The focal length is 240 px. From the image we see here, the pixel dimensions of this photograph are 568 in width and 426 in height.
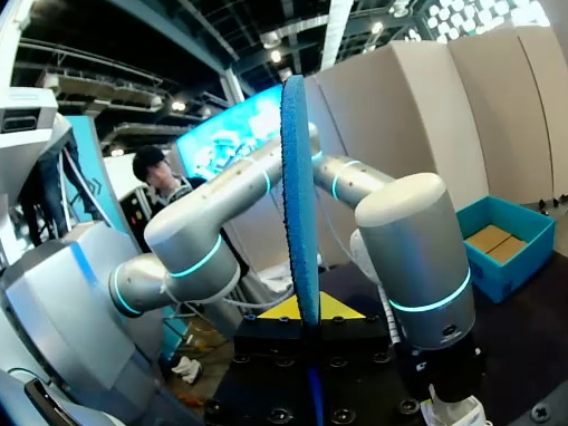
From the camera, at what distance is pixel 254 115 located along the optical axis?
5.355 ft

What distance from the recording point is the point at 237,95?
17.953 feet

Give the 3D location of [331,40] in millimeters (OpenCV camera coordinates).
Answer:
(1100, -4462, 4793)

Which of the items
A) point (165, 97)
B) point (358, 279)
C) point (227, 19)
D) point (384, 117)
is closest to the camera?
point (358, 279)

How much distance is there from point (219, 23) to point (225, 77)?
157.3 cm

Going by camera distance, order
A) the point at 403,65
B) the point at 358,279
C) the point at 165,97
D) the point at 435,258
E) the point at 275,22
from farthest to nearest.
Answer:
the point at 165,97
the point at 275,22
the point at 403,65
the point at 358,279
the point at 435,258

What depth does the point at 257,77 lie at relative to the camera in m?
6.142

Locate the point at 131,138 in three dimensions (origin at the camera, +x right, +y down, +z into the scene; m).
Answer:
(-4.049, -1.863, 4.971)

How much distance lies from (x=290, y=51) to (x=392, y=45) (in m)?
5.122

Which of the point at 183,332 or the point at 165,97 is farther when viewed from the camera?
the point at 165,97

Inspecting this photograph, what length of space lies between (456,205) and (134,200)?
10.920 feet

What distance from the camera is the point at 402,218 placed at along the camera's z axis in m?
0.166

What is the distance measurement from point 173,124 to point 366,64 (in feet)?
19.874

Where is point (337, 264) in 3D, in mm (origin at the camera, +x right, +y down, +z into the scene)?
(554, 548, 2380)

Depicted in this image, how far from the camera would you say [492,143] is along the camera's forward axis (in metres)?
1.474

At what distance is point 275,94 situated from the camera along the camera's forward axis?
1.548 m

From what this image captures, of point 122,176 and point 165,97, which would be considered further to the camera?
point 165,97

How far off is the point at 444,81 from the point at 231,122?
1803 millimetres

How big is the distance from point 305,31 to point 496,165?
227.59 inches

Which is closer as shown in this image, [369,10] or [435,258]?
[435,258]

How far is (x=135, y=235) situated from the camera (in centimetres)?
245.8

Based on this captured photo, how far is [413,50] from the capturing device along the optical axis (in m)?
1.299

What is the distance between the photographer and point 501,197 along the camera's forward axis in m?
1.612
